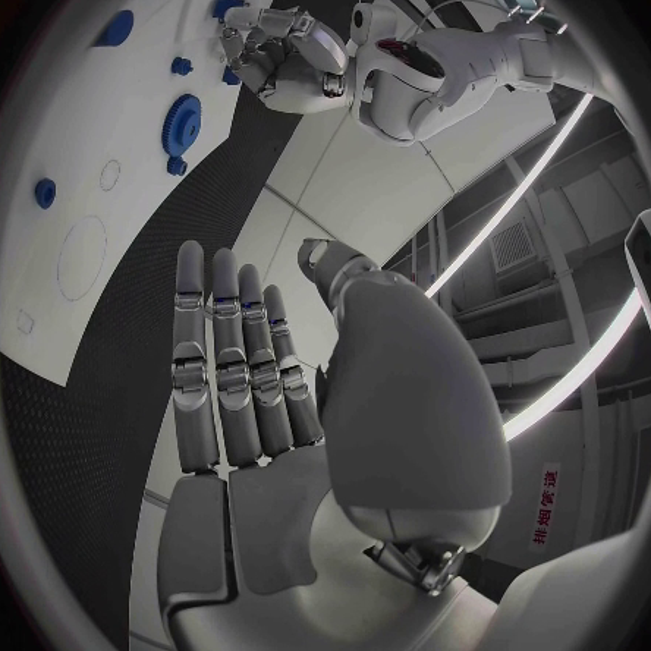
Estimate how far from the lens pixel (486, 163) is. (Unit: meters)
1.050 m.
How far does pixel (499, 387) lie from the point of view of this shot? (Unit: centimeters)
210.1 cm.
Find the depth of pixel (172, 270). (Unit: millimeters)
337 mm.
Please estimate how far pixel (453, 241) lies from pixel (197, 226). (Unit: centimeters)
404.0 cm.
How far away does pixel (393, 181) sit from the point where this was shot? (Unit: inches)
53.7 in.
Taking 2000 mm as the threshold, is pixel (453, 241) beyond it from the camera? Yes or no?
Yes.
